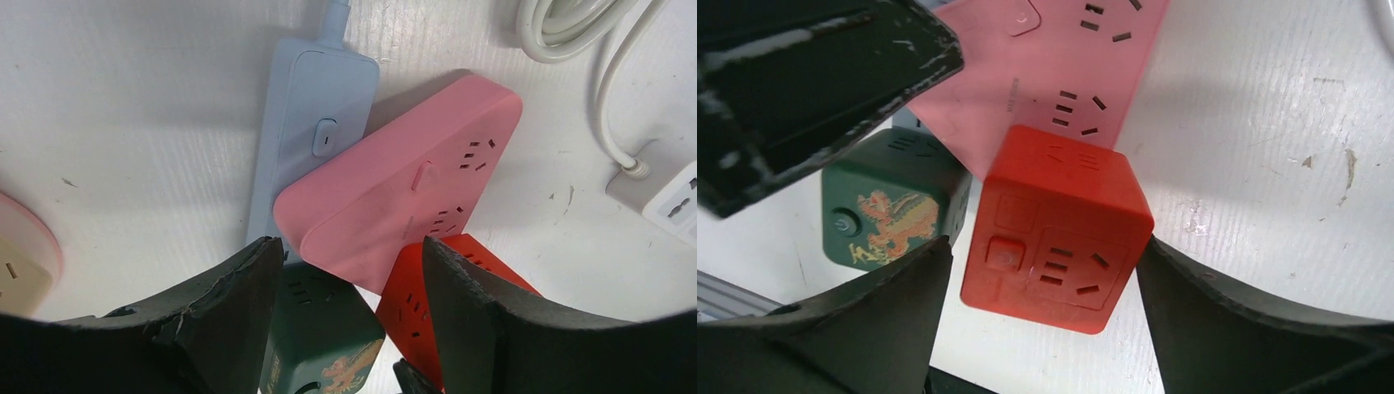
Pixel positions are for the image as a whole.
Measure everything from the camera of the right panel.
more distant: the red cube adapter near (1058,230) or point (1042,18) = point (1042,18)
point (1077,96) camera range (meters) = 0.147
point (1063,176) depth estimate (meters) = 0.120
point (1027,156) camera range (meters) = 0.126
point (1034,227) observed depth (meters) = 0.113
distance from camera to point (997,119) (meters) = 0.153
